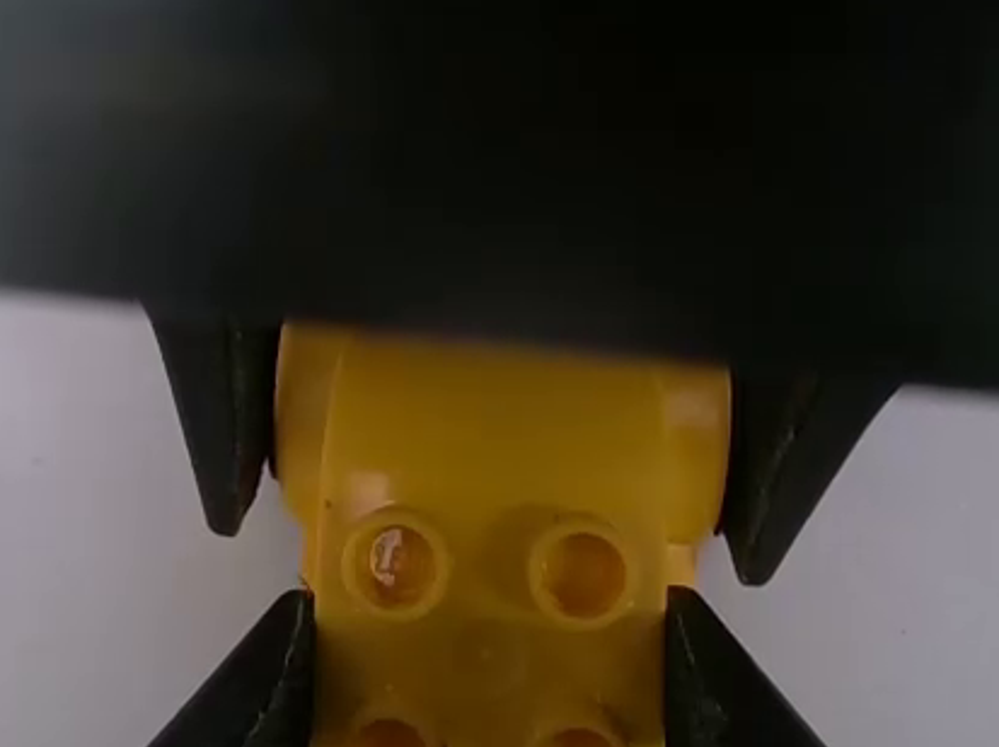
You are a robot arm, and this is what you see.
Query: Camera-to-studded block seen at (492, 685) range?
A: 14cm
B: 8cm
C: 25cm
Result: B
